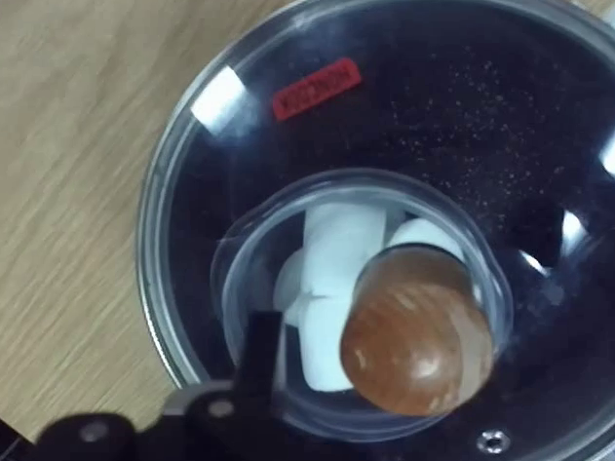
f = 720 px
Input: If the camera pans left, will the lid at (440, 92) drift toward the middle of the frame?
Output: no
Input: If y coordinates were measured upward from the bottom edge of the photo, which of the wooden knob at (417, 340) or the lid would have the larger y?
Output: the lid
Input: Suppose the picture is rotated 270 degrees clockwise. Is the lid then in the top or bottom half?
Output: top
